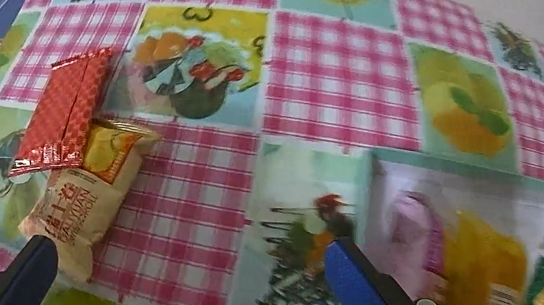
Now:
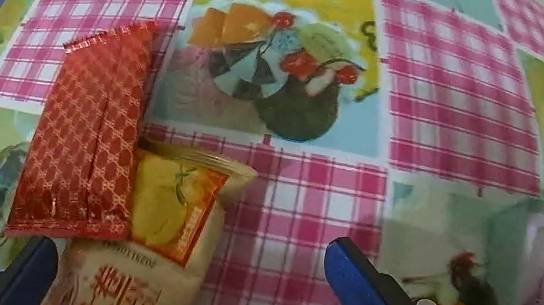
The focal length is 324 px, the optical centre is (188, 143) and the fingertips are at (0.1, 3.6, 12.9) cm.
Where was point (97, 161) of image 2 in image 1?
[68, 129]
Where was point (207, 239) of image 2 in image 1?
[126, 170]
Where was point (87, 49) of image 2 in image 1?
[66, 67]
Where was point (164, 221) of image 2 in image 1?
[102, 159]
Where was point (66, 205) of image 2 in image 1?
[48, 153]
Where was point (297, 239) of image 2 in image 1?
[191, 179]
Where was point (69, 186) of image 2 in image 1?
[50, 143]
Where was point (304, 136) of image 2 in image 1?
[200, 115]
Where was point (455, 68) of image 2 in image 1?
[332, 63]
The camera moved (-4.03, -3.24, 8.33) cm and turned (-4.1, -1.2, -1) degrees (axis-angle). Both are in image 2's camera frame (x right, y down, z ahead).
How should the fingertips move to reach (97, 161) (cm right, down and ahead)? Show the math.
Match in image 1: (68, 129)
Lens distortion: small
Without the rotation = (68, 129) rotated by (4.1, 1.2, 1) degrees = (75, 104)
Disparity in y = 104 - 161 = -57 px
Pixels from centre = 104 - 143 = -39 px
Depth = (focal length * move down - pixels from centre * move ahead) / disparity = (324 * (-3.24) - (-39) * 8.33) / (-57) = (-1049.76 - (-324.87)) / (-57) = -724.89 / (-57) = 12.7 cm
Right of the camera = (x - centre x) * depth / focal length = (97 - 188) * 12.7 / 324 = -3.6 cm
Down from the camera = (y - centre y) * depth / focal length = (161 - 143) * 12.7 / 324 = 0.7 cm
Offset = (right, down, depth) - fingertips = (-3.6, 0.7, 12.7) - (0.1, 3.6, 12.9) = (-3.7, -2.9, -0.2) cm
Is that point where the fingertips would close? no
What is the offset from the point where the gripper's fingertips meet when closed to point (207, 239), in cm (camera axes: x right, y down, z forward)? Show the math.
Match in image 1: (126, 170)
Lens distortion: small
Without the rotation = (126, 170) rotated by (4.1, 1.2, 1) degrees = (133, 146)
Disparity in y = 146 - 239 = -93 px
Pixels from centre = 146 - 143 = 3 px
Depth = (focal length * move down - pixels from centre * move ahead) / disparity = (324 * (-3.24) - 3 * 8.33) / (-93) = (-1049.76 - 24.99) / (-93) = -1074.75 / (-93) = 11.6 cm
Right of the camera = (x - centre x) * depth / focal length = (207 - 188) * 11.6 / 324 = 0.7 cm
Down from the camera = (y - centre y) * depth / focal length = (239 - 143) * 11.6 / 324 = 3.4 cm
Offset = (right, down, depth) - fingertips = (0.7, 3.4, 11.6) - (0.1, 3.6, 12.9) = (0.6, -0.2, -1.3) cm
Is that point where the fingertips would close? yes
